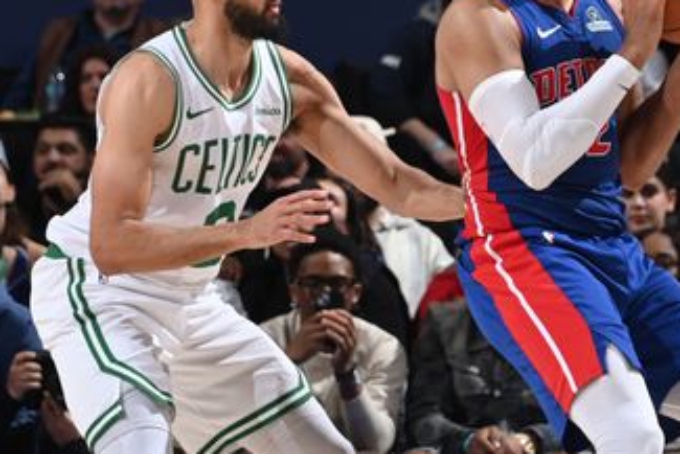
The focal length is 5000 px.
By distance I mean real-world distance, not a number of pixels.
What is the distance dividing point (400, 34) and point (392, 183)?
30.9 ft

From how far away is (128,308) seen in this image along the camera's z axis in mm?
11579

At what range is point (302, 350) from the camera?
15489 mm

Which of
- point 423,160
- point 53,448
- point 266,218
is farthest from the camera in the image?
point 423,160

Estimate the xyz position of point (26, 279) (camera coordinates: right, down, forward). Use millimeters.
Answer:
(-1110, 185, 17722)

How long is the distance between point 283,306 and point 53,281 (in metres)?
5.94

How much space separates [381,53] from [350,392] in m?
7.25

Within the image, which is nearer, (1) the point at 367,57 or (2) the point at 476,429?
(2) the point at 476,429

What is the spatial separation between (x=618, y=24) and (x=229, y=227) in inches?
49.8

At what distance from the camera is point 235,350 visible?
11.7 m

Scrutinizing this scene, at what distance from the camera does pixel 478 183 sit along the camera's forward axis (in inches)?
453

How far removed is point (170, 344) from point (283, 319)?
515 cm

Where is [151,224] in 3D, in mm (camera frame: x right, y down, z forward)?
(-424, -5, 11274)

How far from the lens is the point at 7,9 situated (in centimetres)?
2339

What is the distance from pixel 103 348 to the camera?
11.5 meters

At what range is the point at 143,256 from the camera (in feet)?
36.8

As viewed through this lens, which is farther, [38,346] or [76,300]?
[38,346]

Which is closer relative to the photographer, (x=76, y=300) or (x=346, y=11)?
(x=76, y=300)

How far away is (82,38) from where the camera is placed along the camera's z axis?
72.8 ft

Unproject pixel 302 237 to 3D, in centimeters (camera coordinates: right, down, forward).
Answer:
(-8, 2, 1067)

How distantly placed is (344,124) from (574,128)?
4.96ft

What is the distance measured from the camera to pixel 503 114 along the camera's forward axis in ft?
36.1

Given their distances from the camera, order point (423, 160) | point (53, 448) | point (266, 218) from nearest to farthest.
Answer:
point (266, 218), point (53, 448), point (423, 160)
